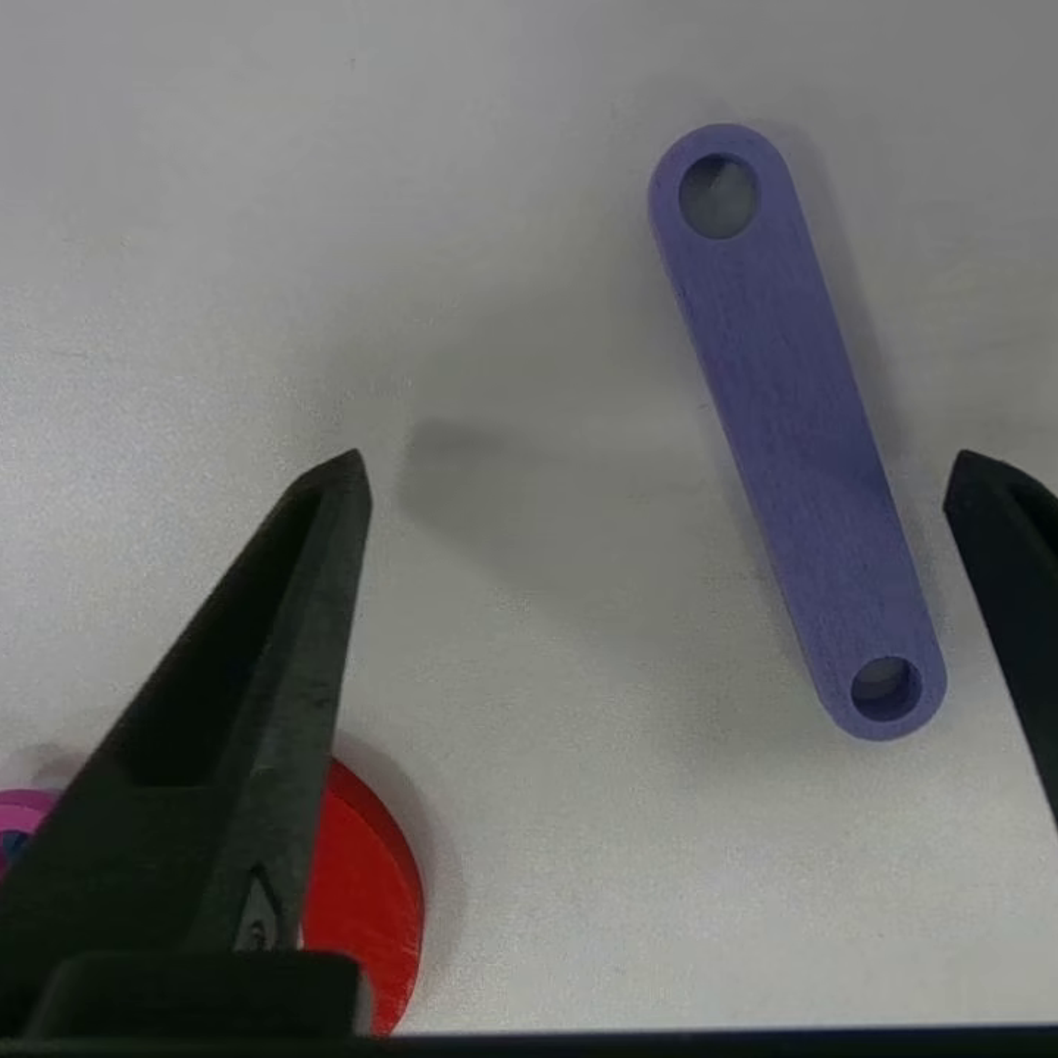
approx. length of the purple strip at (791, 443):
87 millimetres
the purple strip at (791, 443) span across:
18 millimetres
the purple strip at (791, 443) depth value:
126 millimetres
